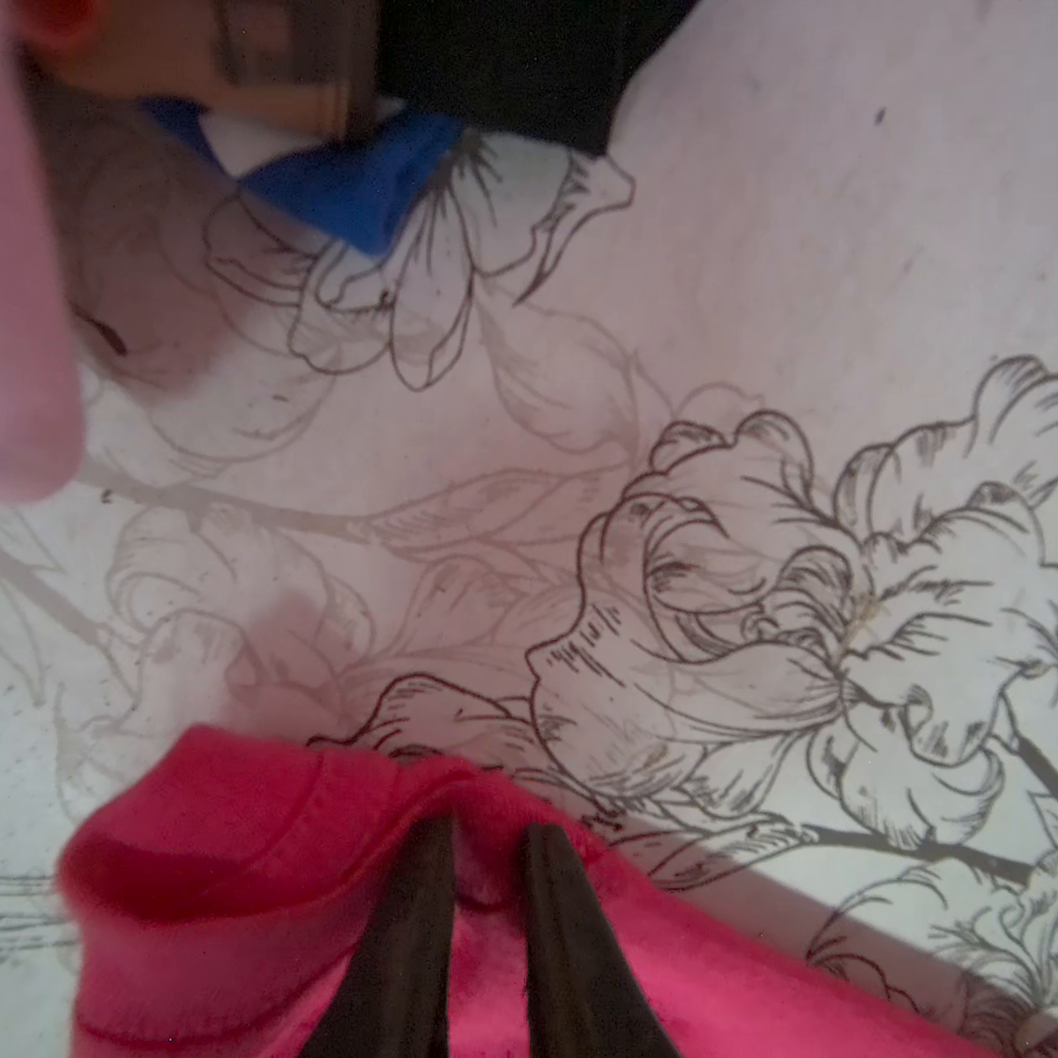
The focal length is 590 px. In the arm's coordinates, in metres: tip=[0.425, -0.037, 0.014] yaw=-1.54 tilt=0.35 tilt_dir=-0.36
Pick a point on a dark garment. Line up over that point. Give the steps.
Dark garment: pixel (528, 68)
Where the gripper would land: (496, 854)
Offset right in the picture: about 0.002 m
Offset up in the picture: about 0.102 m
Picture right, in the arm's axes = (cos(yaw), sin(yaw)) = (cos(-1.54), sin(-1.54)) = (0.031, -1.000)
Picture up, in the arm's axes = (-sin(yaw), cos(yaw)) = (1.000, 0.031)
Move = offset right * picture right + offset up * picture up = 0.002 * (0.031, -1.000) + 0.102 * (1.000, 0.031) = (0.102, 0.001) m
Goal = tip + move = (0.425, -0.037) + (0.102, 0.001) = (0.527, -0.036) m
Distance to move = sqrt(0.102^2 + 0.001^2) = 0.102 m
Lined up before the move (within 0.02 m)? 0.102 >= 0.02, so no
